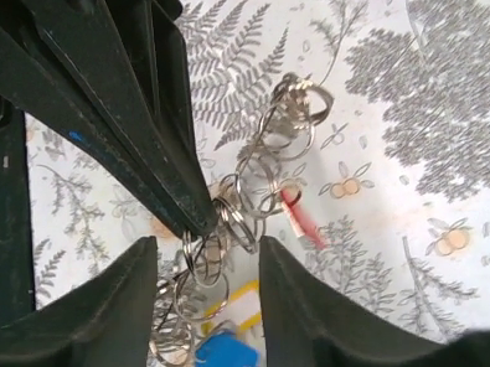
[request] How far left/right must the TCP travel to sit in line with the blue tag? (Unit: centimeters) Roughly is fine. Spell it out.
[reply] right: one centimetre
